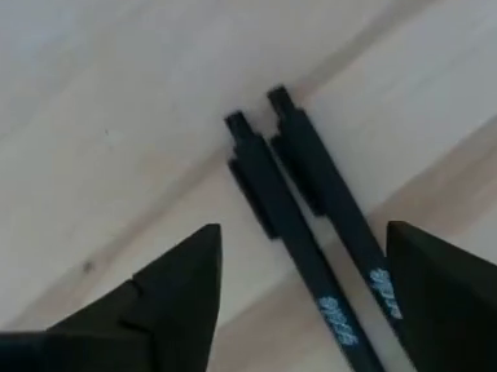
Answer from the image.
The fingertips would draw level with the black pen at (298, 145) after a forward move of 27 millimetres.
